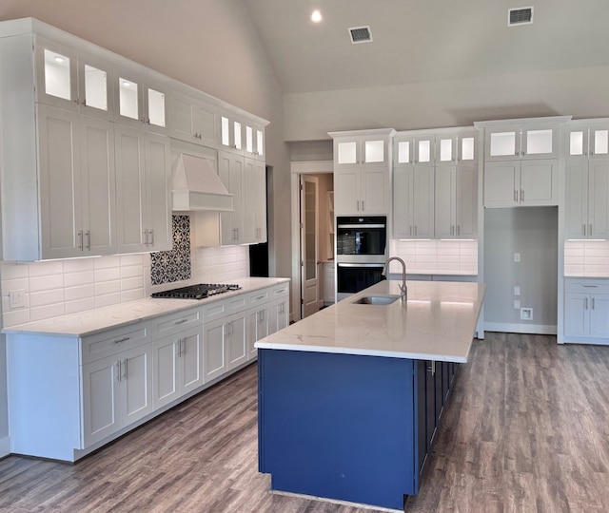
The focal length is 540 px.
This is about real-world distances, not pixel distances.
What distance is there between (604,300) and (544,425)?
3142 millimetres

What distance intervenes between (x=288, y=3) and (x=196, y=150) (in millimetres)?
2730

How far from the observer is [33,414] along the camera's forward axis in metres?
3.50

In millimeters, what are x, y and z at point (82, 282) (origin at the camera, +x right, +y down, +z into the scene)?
(-1688, 199, 4102)

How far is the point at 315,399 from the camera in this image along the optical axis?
294cm

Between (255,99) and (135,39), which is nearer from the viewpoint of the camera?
(135,39)

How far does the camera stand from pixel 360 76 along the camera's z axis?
7.57m

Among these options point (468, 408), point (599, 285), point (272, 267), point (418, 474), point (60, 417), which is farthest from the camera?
point (272, 267)

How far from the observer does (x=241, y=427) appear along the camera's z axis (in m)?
4.05

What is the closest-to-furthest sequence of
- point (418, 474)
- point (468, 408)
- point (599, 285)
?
point (418, 474) → point (468, 408) → point (599, 285)

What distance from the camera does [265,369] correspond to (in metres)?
3.04

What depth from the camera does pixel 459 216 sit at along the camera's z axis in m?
7.11

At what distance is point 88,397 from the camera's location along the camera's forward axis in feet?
11.2

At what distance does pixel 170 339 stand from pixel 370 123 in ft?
15.8

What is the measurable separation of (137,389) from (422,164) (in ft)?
15.9

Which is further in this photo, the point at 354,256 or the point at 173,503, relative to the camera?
the point at 354,256

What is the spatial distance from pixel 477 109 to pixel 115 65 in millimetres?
5001

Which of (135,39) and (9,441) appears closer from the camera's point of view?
(9,441)

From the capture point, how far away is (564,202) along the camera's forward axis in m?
6.71

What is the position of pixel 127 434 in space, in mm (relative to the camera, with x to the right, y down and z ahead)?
(-1283, 1290, 3902)

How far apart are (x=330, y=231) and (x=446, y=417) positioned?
6.05 meters

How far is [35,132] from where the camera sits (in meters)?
3.28

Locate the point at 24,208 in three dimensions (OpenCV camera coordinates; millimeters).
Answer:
(-1732, -297, 3336)
